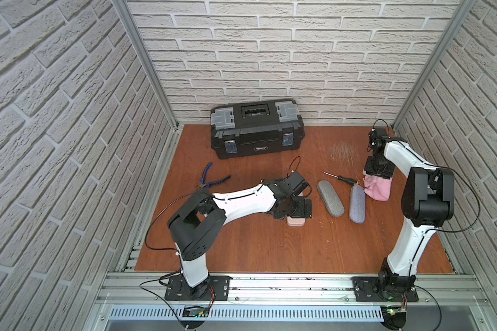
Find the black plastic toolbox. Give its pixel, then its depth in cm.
(255, 128), 97.4 cm
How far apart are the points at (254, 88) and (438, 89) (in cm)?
78.7
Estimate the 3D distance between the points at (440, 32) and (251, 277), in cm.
114.5
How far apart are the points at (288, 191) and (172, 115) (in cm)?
82.0
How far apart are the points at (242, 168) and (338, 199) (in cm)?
43.7
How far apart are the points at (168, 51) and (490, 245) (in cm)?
133.9
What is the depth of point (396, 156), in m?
0.671
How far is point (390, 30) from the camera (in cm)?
89.3
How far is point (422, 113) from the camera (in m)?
1.053
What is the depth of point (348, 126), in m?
1.235
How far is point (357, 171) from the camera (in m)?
1.054
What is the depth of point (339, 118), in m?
1.239
